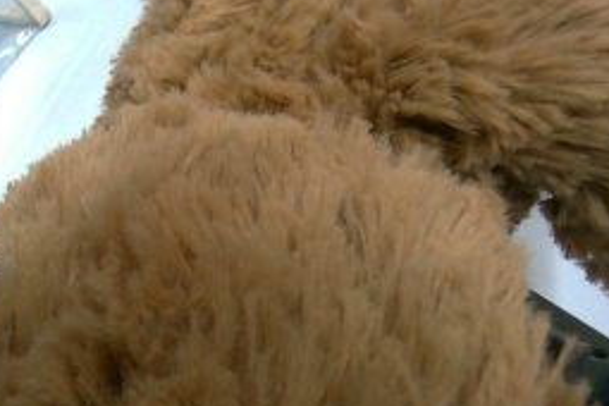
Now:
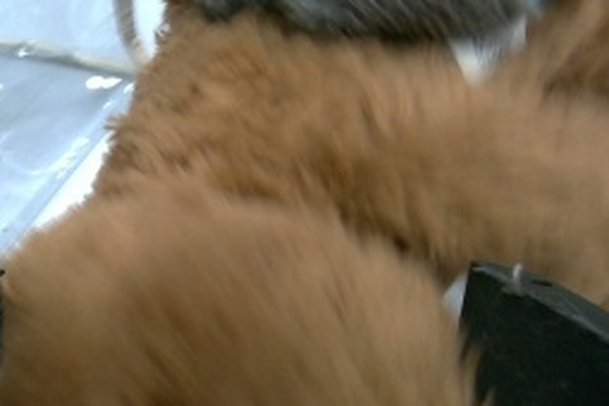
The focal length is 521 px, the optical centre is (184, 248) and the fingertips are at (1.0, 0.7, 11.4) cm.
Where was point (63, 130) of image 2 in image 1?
out of view
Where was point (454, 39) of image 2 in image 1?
out of view
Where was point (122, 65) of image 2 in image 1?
[7, 11]
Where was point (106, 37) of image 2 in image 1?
out of view
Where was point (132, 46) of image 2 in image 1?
out of view
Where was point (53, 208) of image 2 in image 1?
out of view
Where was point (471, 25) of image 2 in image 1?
out of view
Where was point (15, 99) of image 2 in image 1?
out of view
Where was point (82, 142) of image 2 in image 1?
out of view
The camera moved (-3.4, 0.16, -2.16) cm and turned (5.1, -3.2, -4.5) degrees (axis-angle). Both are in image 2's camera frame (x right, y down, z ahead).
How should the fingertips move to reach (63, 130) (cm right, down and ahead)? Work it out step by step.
Same point in image 1: out of view, so can't triangulate
Estimated depth ~ 30.8 cm
Right of the camera = (x - centre x) * depth / focal length = (63 - 184) * 30.8 / 521 = -7.2 cm
Down from the camera = (y - centre y) * depth / focal length = (130 - 248) * 30.8 / 521 = -7.0 cm
From the fingertips = (right, down, depth) - fingertips = (-7.2, -7.0, 30.8) - (1.0, 0.7, 11.4) = (-8.2, -7.7, 19.4) cm
Is that point where the fingertips would close? no
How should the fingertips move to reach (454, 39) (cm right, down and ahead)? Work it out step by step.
Same point in image 1: out of view, so can't triangulate
Estimated depth ~ 12.3 cm
Right of the camera = (x - centre x) * depth / focal length = (454 - 184) * 12.3 / 521 = 6.4 cm
Down from the camera = (y - centre y) * depth / focal length = (39 - 248) * 12.3 / 521 = -4.9 cm
From the fingertips = (right, down, depth) - fingertips = (6.4, -4.9, 12.3) - (1.0, 0.7, 11.4) = (5.4, -5.6, 0.9) cm
Is that point where the fingertips would close? no
